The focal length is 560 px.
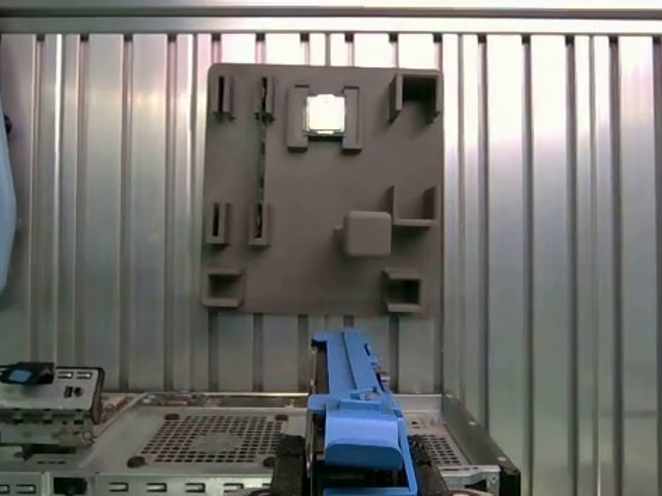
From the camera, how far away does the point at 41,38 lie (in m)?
0.48

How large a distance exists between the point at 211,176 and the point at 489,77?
0.859 feet

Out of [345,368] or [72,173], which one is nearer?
[345,368]

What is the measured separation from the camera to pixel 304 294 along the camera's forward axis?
48.4 cm

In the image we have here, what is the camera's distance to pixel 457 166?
19.42 inches

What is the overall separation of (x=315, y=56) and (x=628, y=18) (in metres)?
0.29

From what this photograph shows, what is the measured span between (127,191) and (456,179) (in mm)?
291

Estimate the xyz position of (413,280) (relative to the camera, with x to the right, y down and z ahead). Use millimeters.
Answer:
(67, 26, 457)

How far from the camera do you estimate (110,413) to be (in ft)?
1.38

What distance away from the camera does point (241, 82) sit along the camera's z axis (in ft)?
1.57

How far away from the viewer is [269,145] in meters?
0.48

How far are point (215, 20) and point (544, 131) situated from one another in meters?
0.31

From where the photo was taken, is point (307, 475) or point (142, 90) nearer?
point (307, 475)

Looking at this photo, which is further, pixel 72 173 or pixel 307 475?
pixel 72 173

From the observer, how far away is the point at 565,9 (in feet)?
1.61

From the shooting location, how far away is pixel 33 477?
12.46 inches

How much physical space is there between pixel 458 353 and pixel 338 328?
0.359ft

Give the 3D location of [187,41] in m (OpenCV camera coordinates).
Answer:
(-0.128, -0.184, 0.484)

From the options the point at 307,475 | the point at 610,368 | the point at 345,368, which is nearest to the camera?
the point at 307,475

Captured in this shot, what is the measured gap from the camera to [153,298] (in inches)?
19.14

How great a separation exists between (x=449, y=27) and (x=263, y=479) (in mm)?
398

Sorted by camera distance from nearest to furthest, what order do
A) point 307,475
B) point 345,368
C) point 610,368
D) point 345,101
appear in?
point 307,475 < point 345,368 < point 345,101 < point 610,368

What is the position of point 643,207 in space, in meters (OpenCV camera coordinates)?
(0.279, -0.037, 0.498)
